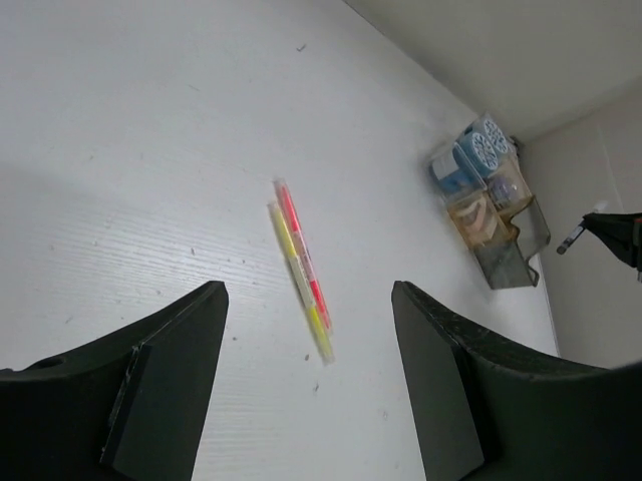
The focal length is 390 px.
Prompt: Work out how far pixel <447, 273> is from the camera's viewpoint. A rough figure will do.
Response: around 0.52 meters

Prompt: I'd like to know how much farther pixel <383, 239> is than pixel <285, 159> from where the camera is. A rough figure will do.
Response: around 0.07 meters

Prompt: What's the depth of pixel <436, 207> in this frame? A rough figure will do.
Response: around 0.55 meters

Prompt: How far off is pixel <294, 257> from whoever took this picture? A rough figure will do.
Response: around 0.35 meters

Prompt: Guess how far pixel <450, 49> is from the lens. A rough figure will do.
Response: around 0.65 meters

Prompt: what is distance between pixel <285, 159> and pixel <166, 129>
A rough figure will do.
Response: around 0.12 meters

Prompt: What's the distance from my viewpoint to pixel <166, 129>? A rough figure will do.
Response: around 0.31 meters

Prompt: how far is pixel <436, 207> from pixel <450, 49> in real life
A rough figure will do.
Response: around 0.30 meters

